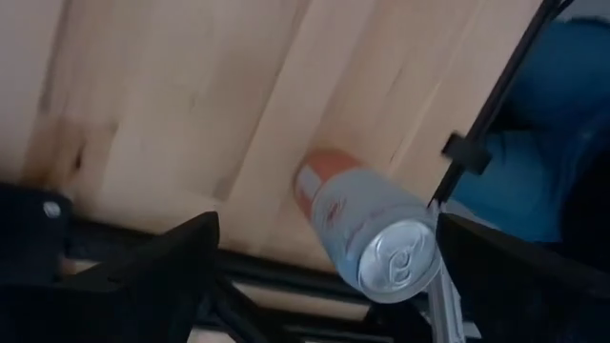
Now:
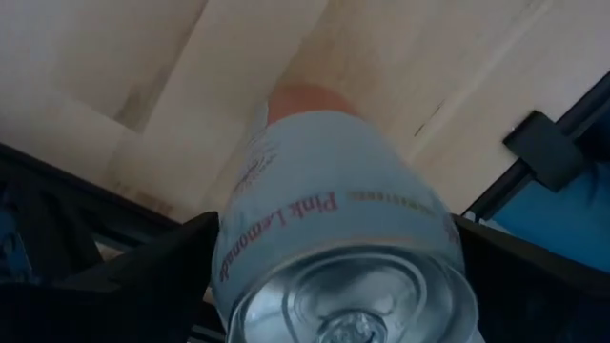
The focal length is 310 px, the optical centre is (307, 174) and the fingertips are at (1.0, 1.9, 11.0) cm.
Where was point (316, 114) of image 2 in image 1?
[349, 173]
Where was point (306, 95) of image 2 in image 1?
[330, 160]
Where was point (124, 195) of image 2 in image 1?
[221, 246]
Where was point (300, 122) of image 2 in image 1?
[344, 180]
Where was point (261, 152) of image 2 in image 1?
[336, 198]
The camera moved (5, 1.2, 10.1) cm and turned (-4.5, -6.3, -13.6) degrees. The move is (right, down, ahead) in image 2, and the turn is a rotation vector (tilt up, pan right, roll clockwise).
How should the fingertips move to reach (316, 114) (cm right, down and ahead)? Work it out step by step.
Match in image 1: (349, 173)
Lens distortion: small
Without the rotation = (349, 173) rotated by (4.5, 6.3, 13.6) degrees = (386, 163)
Disparity in x = 386 − 316 = 70 px
Pixels from centre = 386 − 307 = 79 px
Depth = (focal length × move right − pixels from centre × move ahead) ÷ disparity = (310 × 5 − 79 × 10.1) ÷ 70 = (1550 − 797.9) ÷ 70 = 752.1 ÷ 70 = 10.7 cm
Right of the camera = (x − centre x) × depth ÷ focal length = (316 − 307) × 10.7 ÷ 310 = 0.3 cm
Down from the camera = (y − centre y) × depth ÷ focal length = (114 − 174) × 10.7 ÷ 310 = -2.1 cm
From the fingertips = (right, down, depth) − fingertips = (0.3, -2.1, 10.7) − (1.0, 1.9, 11.0) = (-0.7, -4.0, -0.3) cm
Would the fingertips close on that exact spot? no
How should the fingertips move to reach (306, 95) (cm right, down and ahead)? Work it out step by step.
Match in image 1: (330, 160)
Lens distortion: small
Without the rotation = (330, 160) rotated by (4.5, 6.3, 13.6) degrees = (370, 145)
Disparity in x = 370 − 306 = 64 px
Pixels from centre = 370 − 307 = 63 px
Depth = (focal length × move right − pixels from centre × move ahead) ÷ disparity = (310 × 5 − 63 × 10.1) ÷ 64 = (1550 − 636.3) ÷ 64 = 913.7 ÷ 64 = 14.3 cm
Right of the camera = (x − centre x) × depth ÷ focal length = (306 − 307) × 14.3 ÷ 310 = 0.0 cm
Down from the camera = (y − centre y) × depth ÷ focal length = (95 − 174) × 14.3 ÷ 310 = -3.6 cm
From the fingertips = (right, down, depth) − fingertips = (0.0, -3.6, 14.3) − (1.0, 1.9, 11.0) = (-1.0, -5.5, 3.3) cm
Would the fingertips close on that exact spot? no
